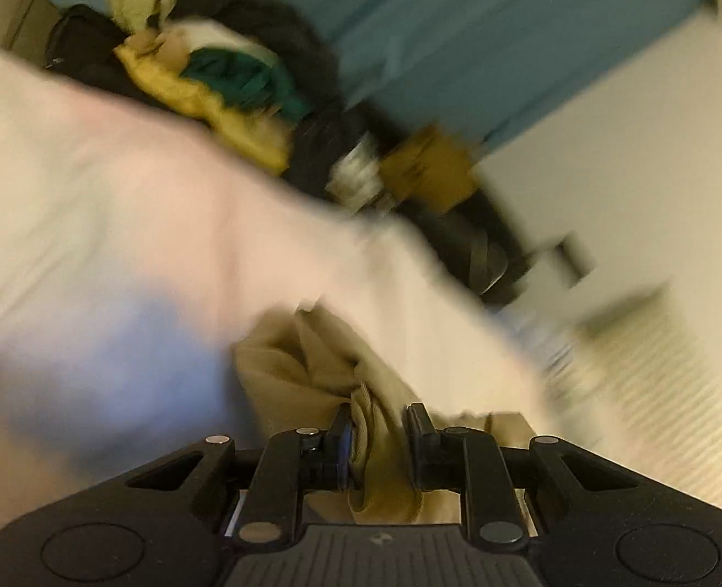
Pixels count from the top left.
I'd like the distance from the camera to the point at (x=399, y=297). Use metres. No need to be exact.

That's 0.46 metres.

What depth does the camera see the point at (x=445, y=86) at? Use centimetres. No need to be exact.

It's roughly 143 centimetres from the lens.

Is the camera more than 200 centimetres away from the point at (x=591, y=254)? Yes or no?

no

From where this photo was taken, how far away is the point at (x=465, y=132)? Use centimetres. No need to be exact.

Roughly 166 centimetres from the viewpoint.

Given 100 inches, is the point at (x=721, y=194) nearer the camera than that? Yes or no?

yes

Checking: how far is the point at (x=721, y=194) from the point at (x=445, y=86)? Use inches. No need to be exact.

Roughly 45 inches.

